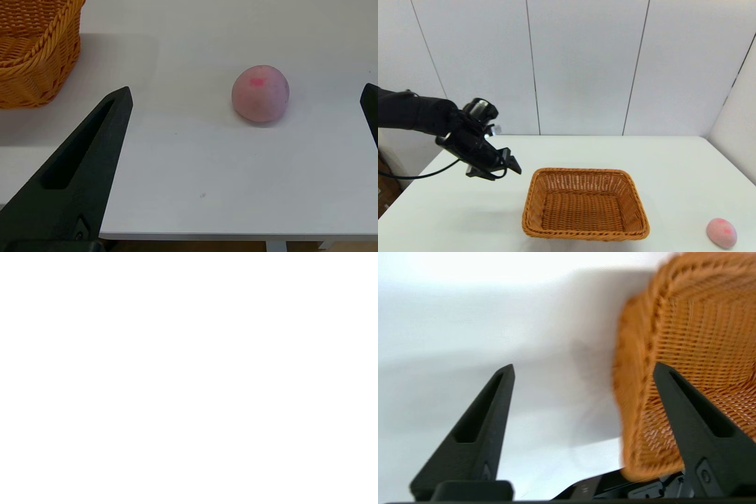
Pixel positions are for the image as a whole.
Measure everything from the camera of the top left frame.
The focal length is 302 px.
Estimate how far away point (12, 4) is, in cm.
38.0
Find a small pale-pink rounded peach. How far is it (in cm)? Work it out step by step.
Pixel: (260, 94)
Endpoints: (260, 65), (260, 124)
Apparent span = 124 − 65 = 59 px
Actual span ≈ 5.8 cm
Distance from the camera = focal length × actual span / apparent span = 302 × 5.8 / 59 = 29.7 cm
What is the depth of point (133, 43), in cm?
39.5
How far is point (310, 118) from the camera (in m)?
0.306
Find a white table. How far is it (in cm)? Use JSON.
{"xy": [217, 7], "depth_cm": 45.4}
